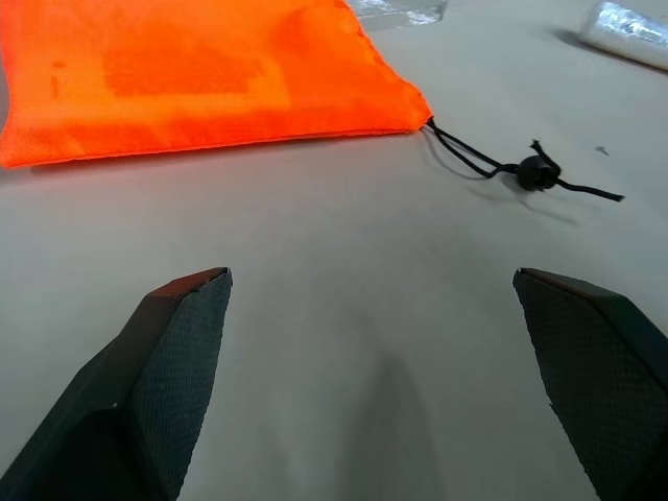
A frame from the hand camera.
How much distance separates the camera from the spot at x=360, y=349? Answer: 12.3 centimeters
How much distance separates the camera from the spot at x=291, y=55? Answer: 21.1 centimeters
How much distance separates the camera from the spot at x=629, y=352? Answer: 6.4 centimeters
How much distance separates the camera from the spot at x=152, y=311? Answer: 7.1 centimeters
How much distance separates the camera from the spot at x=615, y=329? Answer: 6.8 centimeters
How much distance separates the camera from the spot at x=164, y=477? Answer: 6.5 centimeters
